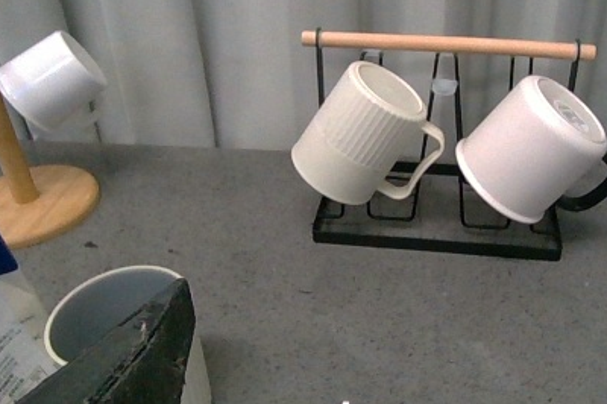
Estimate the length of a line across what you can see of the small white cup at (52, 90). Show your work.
Actual size ≈ 7.8 cm
Opposite edges: (18, 112), (95, 64)
Apparent size = √((95 - 18)² + (112 - 64)²) = 91 px
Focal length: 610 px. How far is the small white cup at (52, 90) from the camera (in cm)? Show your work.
Distance = focal length × actual size / apparent size = 610 × 7.8 / 91 = 52.3 cm
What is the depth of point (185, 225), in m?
0.58
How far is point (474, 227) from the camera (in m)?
0.57
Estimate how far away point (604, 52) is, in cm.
66.0
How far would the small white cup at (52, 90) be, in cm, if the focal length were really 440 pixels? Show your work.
Distance = focal length × actual size / apparent size = 440 × 7.8 / 91 = 37.7 cm
